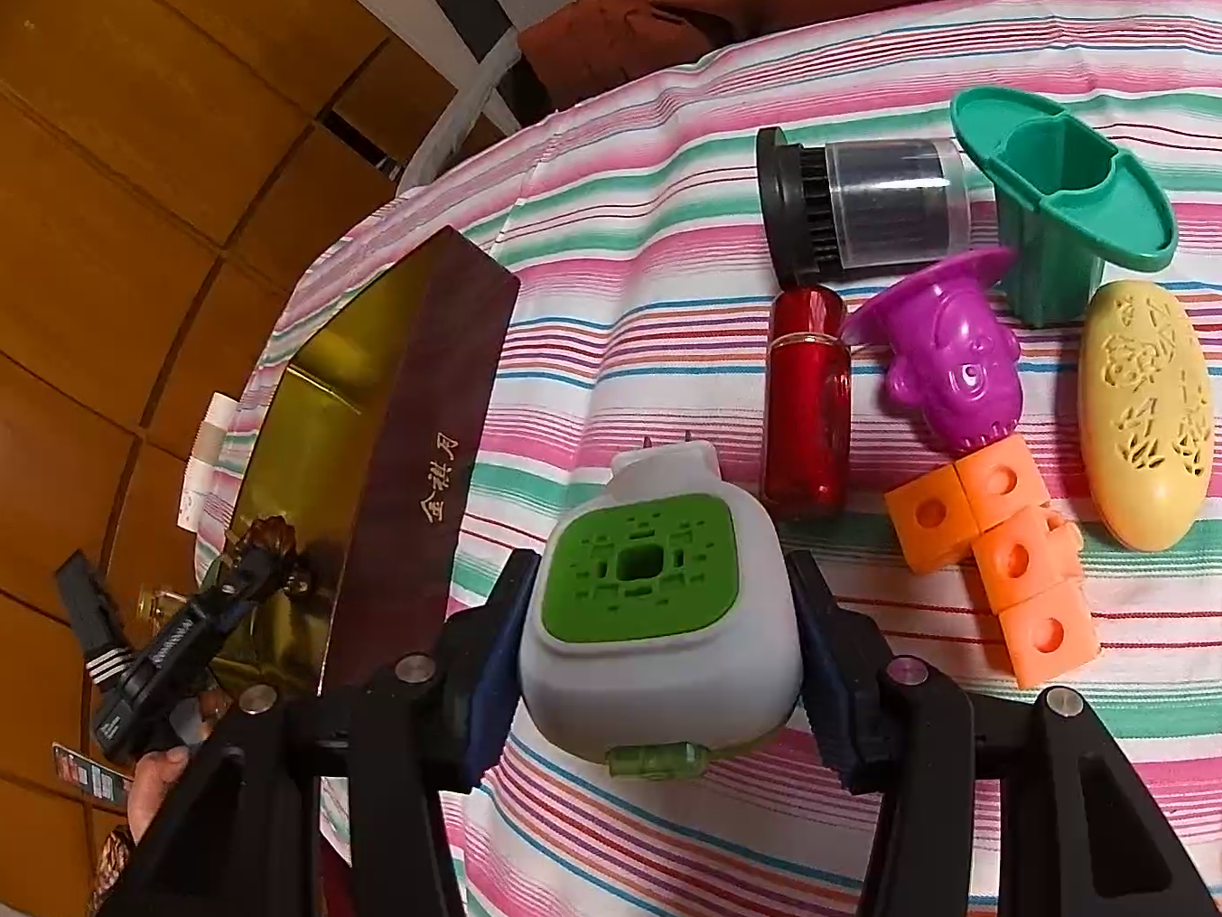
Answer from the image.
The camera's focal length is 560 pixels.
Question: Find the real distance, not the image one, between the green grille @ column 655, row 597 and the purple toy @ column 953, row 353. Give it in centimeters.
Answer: About 9.2 cm, straight-line.

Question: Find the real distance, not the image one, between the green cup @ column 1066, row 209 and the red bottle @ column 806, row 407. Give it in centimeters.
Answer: About 8.7 cm, straight-line.

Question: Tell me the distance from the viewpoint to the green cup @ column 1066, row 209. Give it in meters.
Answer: Depth: 0.094 m.

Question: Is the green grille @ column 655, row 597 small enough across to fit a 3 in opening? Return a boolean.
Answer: true

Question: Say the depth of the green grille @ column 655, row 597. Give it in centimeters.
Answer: About 8.8 cm.

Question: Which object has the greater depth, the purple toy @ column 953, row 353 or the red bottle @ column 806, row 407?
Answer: That's the red bottle.

